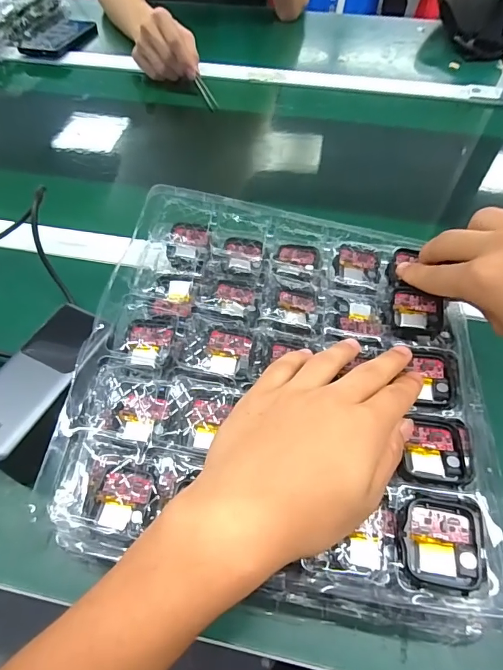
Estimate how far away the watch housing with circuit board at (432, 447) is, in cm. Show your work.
Opposite edges: (404, 455), (469, 455)
True span ~ 4.0 cm
Span in pixels = 469 - 404 = 65 px
Focal length ~ 420 px
Distance = focal length * true span / span in pixels = 420 * 4.0 / 65 = 25.8 cm
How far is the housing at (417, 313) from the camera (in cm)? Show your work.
Opposite edges: (414, 289), (414, 340)
True span ~ 3.9 cm
Span in pixels = 340 - 289 = 51 px
Distance = focal length * true span / span in pixels = 420 * 3.9 / 51 = 32.1 cm
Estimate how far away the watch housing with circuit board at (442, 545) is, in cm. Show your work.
Opposite edges: (442, 501), (442, 586)
True span ~ 4.6 cm
Span in pixels = 586 - 501 = 85 px
Distance = focal length * true span / span in pixels = 420 * 4.6 / 85 = 22.7 cm
